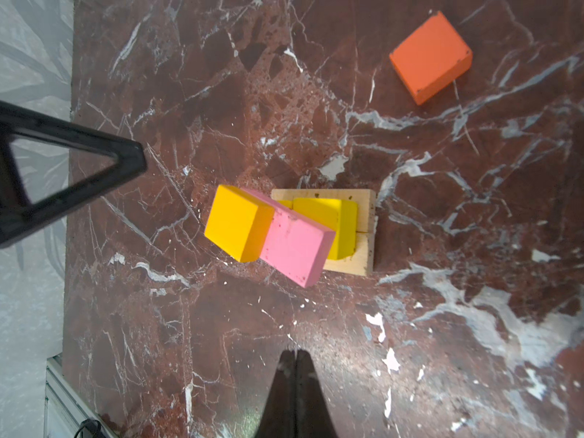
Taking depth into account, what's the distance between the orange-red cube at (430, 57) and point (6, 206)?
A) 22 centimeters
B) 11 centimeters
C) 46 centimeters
A
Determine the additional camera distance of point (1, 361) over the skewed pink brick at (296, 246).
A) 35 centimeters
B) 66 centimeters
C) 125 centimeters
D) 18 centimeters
A
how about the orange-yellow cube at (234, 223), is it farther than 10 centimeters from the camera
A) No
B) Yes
B
